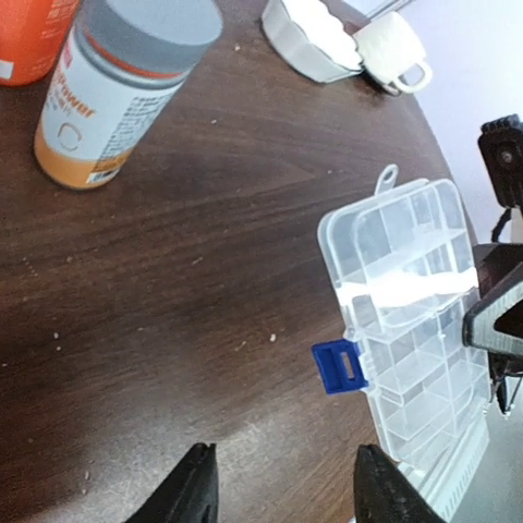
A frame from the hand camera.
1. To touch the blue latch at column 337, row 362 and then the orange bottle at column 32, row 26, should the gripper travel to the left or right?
left
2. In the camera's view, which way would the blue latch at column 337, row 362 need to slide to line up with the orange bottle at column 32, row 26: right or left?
left
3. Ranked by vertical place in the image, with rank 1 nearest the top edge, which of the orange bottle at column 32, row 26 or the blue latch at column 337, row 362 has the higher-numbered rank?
the blue latch
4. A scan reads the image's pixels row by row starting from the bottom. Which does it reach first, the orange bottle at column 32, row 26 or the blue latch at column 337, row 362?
the blue latch
